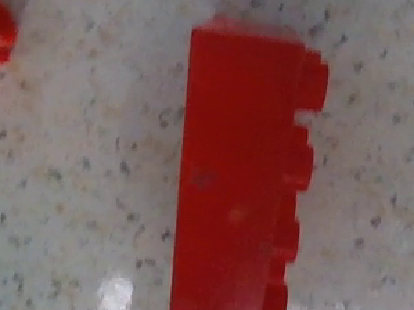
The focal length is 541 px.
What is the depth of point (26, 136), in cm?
12.7
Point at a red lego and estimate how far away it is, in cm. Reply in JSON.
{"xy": [241, 187], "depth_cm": 10.0}
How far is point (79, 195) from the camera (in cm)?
13.3
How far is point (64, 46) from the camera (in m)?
0.119
